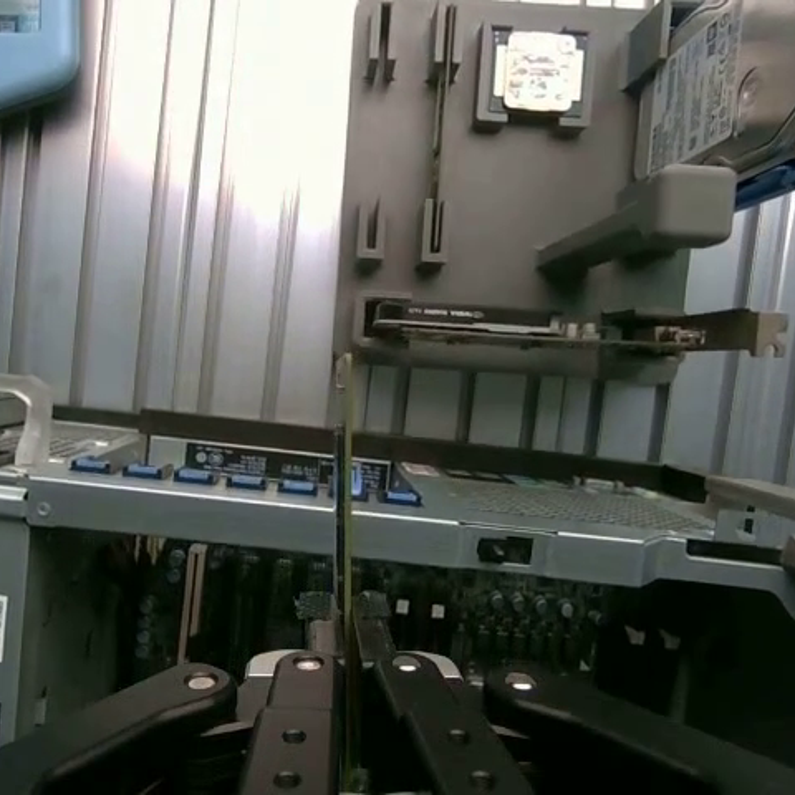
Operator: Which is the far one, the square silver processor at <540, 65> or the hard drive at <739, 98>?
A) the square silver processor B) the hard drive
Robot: A
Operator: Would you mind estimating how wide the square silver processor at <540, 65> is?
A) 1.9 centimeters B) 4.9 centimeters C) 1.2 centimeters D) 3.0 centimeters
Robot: B
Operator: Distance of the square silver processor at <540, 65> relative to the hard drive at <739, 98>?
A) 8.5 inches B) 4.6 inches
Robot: B
